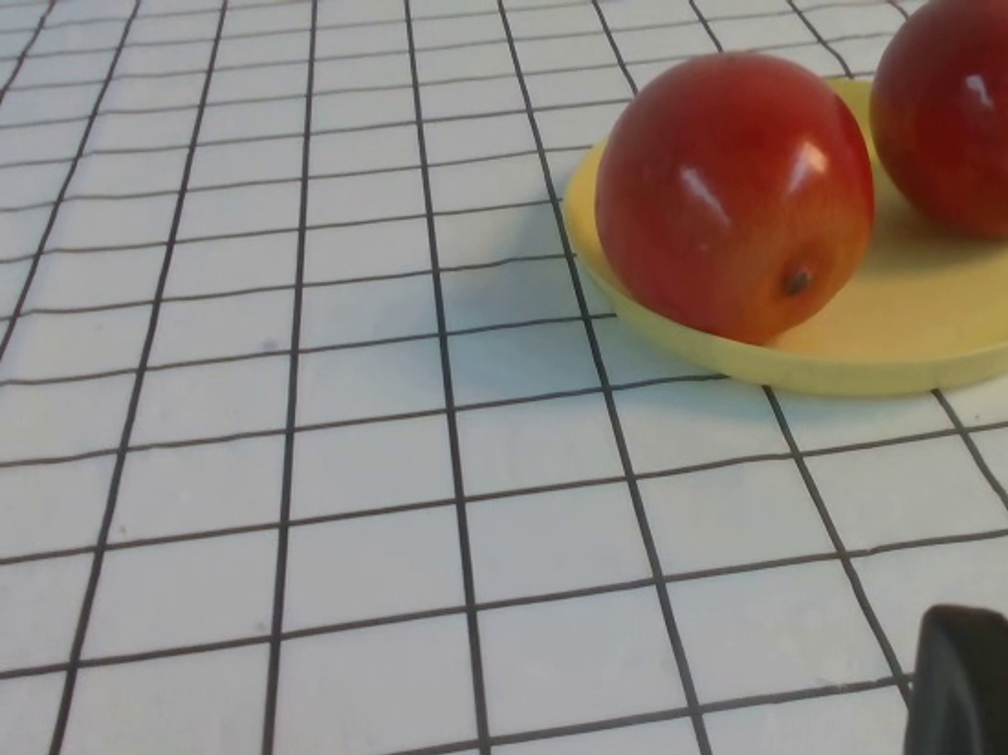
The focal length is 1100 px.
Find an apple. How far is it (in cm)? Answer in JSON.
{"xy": [735, 202], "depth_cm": 28.7}
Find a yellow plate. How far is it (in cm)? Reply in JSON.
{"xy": [942, 310], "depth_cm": 34.3}
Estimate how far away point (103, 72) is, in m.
0.509
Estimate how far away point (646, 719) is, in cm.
24.3
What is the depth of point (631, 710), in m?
0.245
